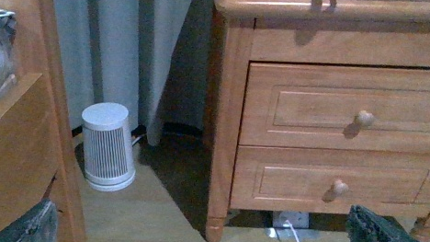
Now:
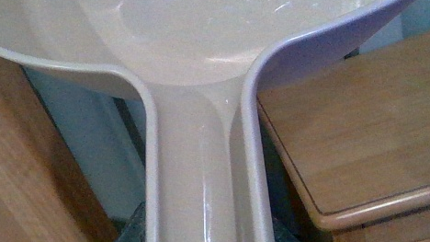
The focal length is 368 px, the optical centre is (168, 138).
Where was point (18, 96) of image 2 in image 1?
out of view
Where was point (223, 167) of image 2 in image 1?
out of view
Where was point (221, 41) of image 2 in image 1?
out of view
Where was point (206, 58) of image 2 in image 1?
out of view
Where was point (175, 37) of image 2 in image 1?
out of view
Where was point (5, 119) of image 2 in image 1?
out of view
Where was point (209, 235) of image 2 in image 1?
out of view
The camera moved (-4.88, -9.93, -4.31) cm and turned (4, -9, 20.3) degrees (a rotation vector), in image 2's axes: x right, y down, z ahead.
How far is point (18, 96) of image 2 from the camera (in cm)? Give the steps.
Match in image 1: out of view, so can't triangulate
Estimated depth ≈ 33.9 cm
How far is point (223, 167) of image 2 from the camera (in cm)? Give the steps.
Match in image 1: out of view, so can't triangulate
Estimated depth ≈ 9.5 cm
